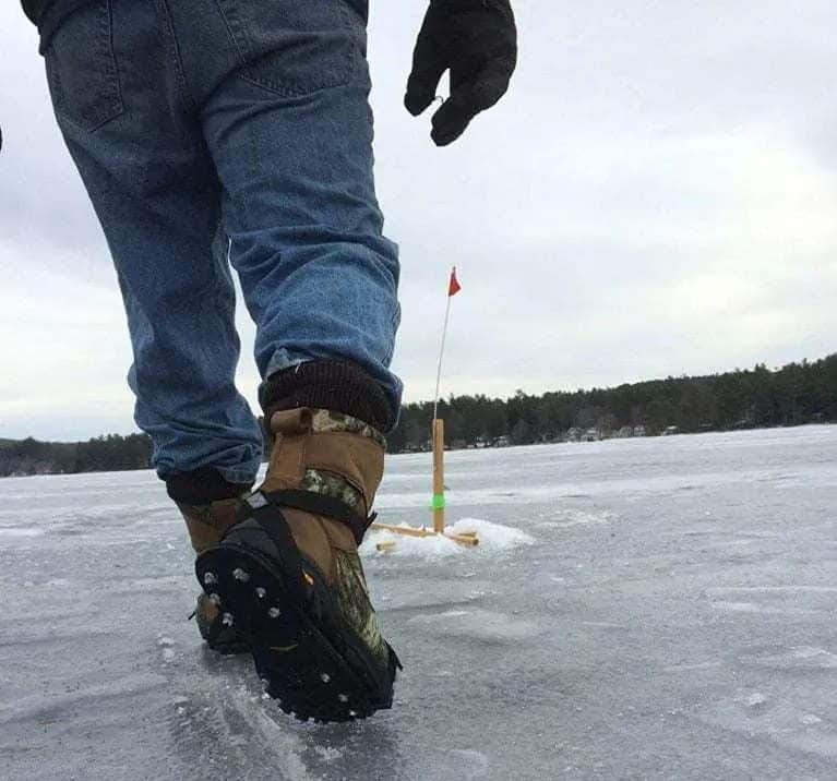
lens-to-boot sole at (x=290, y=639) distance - 1.33m
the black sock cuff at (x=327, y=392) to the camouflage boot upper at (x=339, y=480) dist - 0.10m
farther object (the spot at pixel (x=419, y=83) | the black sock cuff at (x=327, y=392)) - the spot at pixel (x=419, y=83)
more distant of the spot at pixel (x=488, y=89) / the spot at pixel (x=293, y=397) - the spot at pixel (x=488, y=89)
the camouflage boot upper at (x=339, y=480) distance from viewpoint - 1.42m
